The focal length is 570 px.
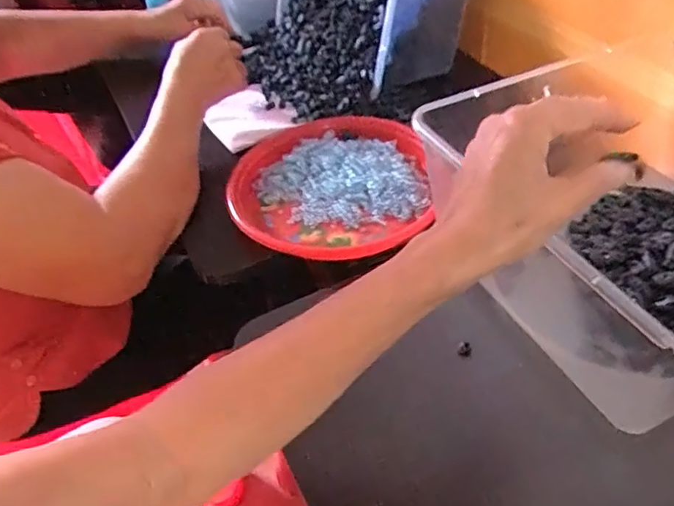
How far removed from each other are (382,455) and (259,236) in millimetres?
256

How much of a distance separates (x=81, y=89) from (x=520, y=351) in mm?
892

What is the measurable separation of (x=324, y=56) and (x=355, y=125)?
17.6 centimetres

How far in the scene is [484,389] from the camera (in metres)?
0.552

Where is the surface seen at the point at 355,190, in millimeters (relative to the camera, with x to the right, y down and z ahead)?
(21, -69, 636)

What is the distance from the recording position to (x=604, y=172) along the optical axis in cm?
29.5

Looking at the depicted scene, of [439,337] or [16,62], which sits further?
[16,62]

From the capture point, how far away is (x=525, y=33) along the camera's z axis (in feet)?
2.561

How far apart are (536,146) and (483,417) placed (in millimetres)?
354

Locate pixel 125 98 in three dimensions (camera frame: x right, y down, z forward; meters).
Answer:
(-0.367, -0.269, 1.022)

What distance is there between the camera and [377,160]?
67.3 centimetres

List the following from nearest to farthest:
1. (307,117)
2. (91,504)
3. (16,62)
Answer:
1. (91,504)
2. (307,117)
3. (16,62)

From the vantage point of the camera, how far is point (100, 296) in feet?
1.913

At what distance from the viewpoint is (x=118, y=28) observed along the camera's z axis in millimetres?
961

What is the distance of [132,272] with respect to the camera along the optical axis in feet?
1.893

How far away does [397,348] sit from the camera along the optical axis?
0.537m

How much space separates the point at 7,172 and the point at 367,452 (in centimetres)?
42.5

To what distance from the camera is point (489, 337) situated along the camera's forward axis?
527 millimetres

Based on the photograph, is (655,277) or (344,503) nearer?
(655,277)

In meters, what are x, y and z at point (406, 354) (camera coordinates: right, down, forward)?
(0.066, 0.096, 0.541)

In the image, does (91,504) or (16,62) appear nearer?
(91,504)

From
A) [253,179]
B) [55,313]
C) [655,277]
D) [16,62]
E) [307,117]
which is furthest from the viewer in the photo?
[16,62]

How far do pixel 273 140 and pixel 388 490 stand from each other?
1.408 ft
